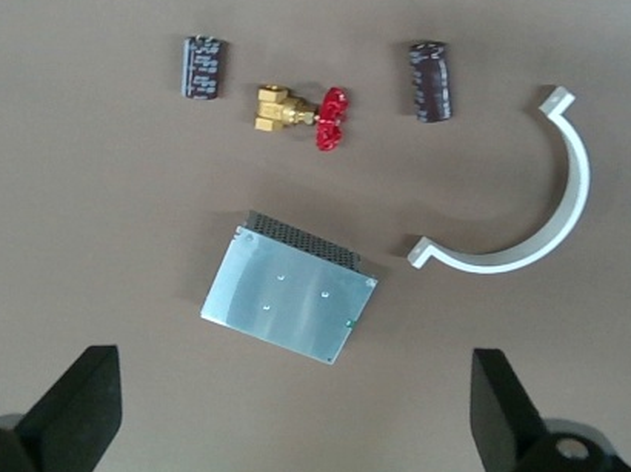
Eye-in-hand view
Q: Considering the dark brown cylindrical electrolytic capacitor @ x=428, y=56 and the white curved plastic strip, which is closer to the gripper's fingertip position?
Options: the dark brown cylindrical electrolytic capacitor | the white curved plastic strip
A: the dark brown cylindrical electrolytic capacitor
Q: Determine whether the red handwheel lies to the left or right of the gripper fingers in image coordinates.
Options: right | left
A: right
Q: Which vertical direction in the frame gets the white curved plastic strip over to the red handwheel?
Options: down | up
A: up
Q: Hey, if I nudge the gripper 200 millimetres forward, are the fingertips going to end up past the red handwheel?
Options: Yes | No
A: No
